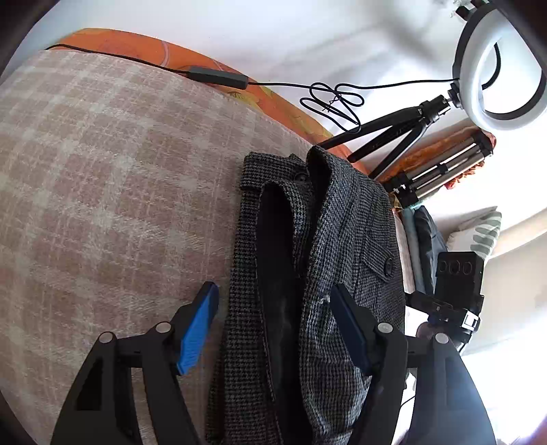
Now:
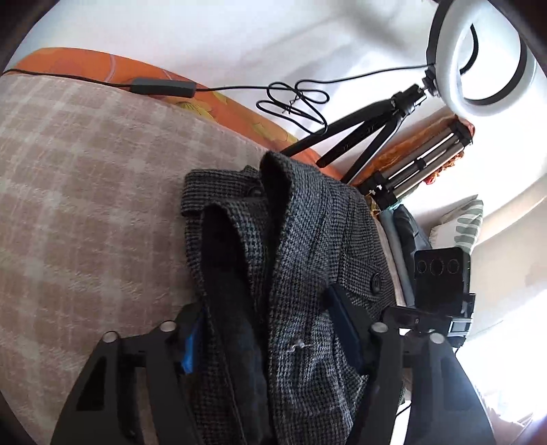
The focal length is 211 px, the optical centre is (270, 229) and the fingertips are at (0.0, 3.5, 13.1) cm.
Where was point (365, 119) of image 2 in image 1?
[394, 123]
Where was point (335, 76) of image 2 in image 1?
[369, 82]
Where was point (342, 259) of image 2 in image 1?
[364, 239]
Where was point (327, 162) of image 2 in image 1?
[357, 158]
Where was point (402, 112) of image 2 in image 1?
[428, 119]
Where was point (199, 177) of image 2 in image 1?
[257, 159]
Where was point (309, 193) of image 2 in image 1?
[343, 181]
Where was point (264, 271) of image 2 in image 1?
[305, 236]
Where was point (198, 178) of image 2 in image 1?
[256, 161]
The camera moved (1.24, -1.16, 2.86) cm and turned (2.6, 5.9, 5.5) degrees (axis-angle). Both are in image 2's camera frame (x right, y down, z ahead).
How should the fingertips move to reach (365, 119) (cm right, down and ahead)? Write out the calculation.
Same point in image 1: (394, 123)
Lens distortion: too large to triangulate
Estimated depth ≈ 20.0 cm
Right of the camera ≈ 10.9 cm
Down from the camera ≈ -12.6 cm
Offset = (right, down, depth) - fingertips = (10.9, -12.6, 20.0) - (0.0, 3.5, 13.1) = (10.9, -16.1, 6.9) cm
Between the fingers? no
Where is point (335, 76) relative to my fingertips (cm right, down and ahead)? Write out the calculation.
Same point in image 1: (369, 82)
Lens distortion: too large to triangulate
Estimated depth ≈ 21.5 cm
Right of the camera ≈ 8.6 cm
Down from the camera ≈ -20.4 cm
Offset = (right, down, depth) - fingertips = (8.6, -20.4, 21.5) - (0.0, 3.5, 13.1) = (8.6, -23.9, 8.4) cm
Between the fingers? no
